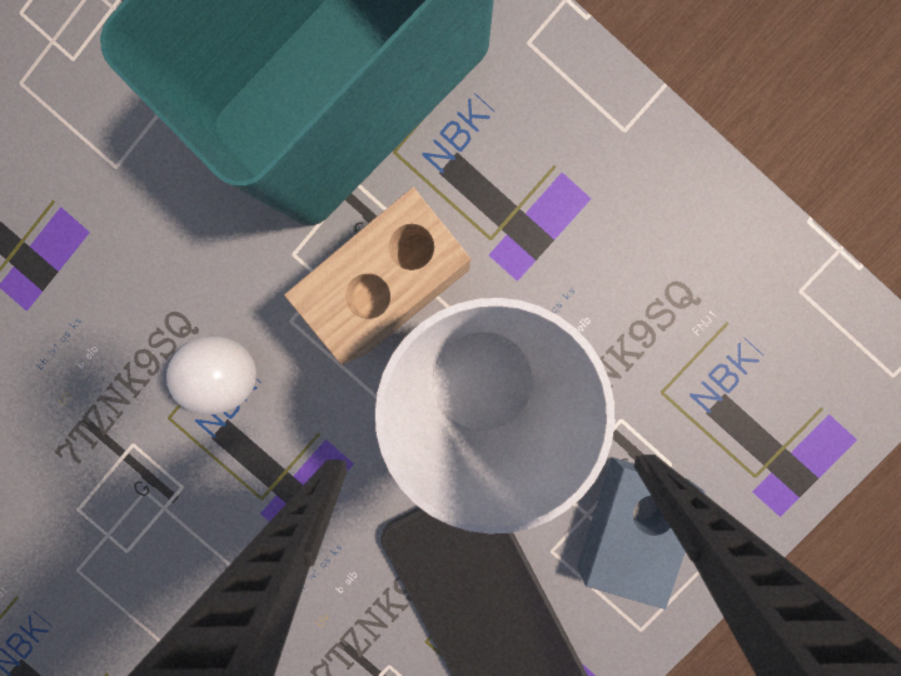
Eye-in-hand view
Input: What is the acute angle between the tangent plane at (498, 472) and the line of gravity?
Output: 9°
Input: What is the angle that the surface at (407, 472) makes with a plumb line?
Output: 10°
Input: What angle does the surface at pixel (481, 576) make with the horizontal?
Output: 0°
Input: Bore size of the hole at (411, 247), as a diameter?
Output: 2.1 centimetres
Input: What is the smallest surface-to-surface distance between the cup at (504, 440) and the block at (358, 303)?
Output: 1.6 centimetres
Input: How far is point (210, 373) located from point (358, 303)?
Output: 8.3 centimetres
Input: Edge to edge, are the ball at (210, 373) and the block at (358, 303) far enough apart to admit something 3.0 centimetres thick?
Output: yes
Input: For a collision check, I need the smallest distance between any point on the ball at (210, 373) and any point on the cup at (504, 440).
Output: 9.2 centimetres
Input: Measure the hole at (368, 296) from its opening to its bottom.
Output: 1.5 centimetres
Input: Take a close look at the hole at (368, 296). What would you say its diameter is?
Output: 2.1 centimetres
